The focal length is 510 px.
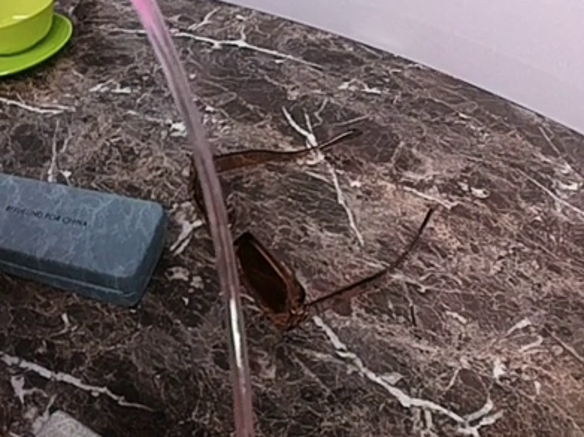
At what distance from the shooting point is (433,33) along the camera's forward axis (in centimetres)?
55.3

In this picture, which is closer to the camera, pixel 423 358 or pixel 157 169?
pixel 423 358

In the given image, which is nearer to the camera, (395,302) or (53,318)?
(53,318)

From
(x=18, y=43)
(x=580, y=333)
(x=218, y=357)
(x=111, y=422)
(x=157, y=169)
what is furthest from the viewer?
(x=18, y=43)

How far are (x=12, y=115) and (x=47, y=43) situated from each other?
126 millimetres

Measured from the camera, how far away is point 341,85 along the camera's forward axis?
0.509 m

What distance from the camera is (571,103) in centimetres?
51.6

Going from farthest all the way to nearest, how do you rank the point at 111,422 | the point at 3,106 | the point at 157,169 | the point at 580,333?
the point at 3,106 → the point at 157,169 → the point at 580,333 → the point at 111,422

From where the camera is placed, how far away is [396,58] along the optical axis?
0.558 meters

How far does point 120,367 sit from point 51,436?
111mm

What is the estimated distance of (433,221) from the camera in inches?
15.43

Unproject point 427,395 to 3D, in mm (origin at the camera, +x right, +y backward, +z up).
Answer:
(85, -295, -108)

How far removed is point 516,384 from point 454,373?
44 mm

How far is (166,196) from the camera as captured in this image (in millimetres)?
387

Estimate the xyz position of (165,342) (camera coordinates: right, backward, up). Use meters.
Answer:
(-0.078, -0.304, -0.077)

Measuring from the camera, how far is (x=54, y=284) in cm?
31.4

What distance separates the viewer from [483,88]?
564mm

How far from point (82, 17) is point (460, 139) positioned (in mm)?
483

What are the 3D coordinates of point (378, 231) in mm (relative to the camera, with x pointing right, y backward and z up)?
(65, -380, -10)

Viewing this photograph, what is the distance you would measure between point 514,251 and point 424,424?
16.6 centimetres

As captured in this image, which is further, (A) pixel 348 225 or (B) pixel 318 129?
(B) pixel 318 129

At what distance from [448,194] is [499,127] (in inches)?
5.16

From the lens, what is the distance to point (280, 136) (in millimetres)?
446
